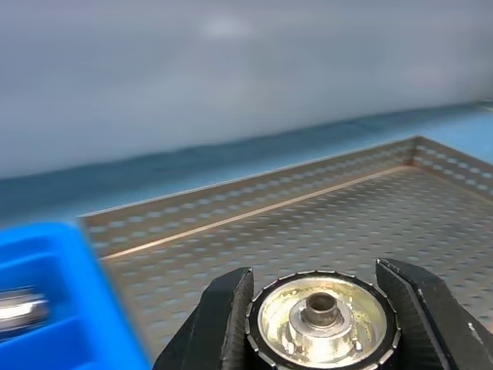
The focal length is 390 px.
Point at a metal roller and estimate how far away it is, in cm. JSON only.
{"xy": [322, 330], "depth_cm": 7.9}
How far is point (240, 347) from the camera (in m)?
0.077
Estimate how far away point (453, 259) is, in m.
0.354
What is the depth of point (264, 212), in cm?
39.9
